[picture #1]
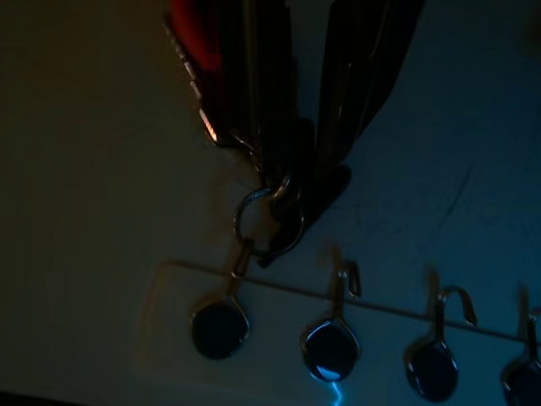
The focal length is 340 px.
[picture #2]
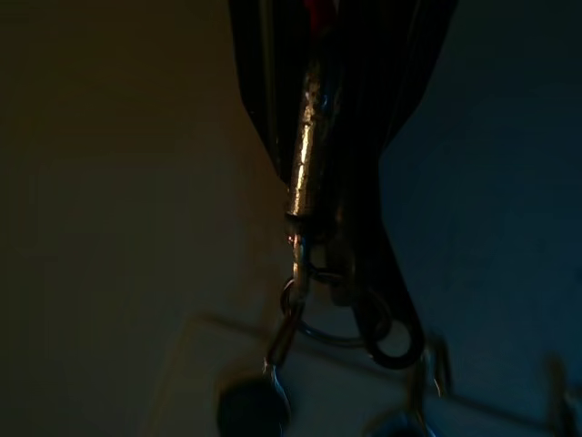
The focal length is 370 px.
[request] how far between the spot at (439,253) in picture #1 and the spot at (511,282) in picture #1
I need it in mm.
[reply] 34 millimeters
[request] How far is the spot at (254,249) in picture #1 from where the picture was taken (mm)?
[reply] 124 millimeters
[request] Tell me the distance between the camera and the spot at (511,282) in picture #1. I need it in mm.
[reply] 140 millimeters
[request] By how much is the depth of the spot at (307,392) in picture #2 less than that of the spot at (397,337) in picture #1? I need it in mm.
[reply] 41 millimeters
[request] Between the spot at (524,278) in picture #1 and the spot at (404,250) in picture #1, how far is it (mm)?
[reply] 53 millimeters
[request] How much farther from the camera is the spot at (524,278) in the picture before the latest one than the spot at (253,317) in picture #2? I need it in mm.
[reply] 32 millimeters
